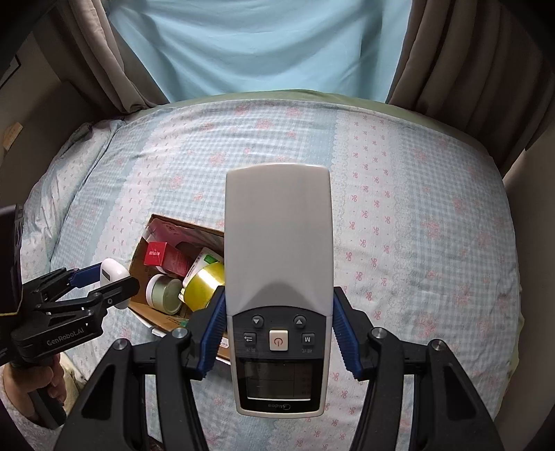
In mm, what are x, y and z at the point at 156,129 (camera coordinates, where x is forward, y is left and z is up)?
(600, 432, 386)

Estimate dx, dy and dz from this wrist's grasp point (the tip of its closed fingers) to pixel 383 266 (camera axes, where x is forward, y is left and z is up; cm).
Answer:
(22.3, -19.1, -1.6)

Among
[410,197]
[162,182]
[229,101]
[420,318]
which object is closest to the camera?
[420,318]

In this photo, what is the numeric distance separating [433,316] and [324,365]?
1.126 ft

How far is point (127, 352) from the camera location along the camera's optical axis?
0.057 metres

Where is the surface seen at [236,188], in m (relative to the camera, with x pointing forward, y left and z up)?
(0.108, 0.022, 0.025)

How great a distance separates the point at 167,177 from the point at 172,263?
29.4 centimetres

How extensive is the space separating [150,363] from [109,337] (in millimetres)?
508

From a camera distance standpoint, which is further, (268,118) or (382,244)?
(268,118)

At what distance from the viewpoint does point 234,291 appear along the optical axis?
0.347ft

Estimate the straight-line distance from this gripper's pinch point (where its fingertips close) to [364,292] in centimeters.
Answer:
26.9

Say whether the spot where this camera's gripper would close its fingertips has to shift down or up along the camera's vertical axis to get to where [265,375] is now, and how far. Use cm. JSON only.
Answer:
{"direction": "down", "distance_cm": 3.8}

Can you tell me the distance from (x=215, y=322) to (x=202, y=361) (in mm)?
24

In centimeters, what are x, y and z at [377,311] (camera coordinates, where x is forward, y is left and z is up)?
(32.8, -17.4, -12.9)

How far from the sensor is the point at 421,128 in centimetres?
44.5

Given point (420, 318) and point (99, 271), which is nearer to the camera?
point (99, 271)

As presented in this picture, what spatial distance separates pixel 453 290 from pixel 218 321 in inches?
17.24

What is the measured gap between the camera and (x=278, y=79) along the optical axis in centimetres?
72.4

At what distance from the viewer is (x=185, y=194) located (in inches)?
18.55

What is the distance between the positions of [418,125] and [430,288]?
0.450 meters

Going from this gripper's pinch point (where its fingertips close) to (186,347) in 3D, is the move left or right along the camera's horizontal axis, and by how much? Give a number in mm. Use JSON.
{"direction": "left", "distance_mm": 37}

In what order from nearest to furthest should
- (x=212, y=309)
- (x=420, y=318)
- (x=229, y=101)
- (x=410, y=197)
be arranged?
(x=212, y=309), (x=420, y=318), (x=410, y=197), (x=229, y=101)

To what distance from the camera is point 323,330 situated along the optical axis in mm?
101

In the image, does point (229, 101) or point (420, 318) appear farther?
point (229, 101)

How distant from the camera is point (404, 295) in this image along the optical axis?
32.8 centimetres

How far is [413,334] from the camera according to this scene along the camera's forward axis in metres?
0.299

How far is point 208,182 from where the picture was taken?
0.475 metres
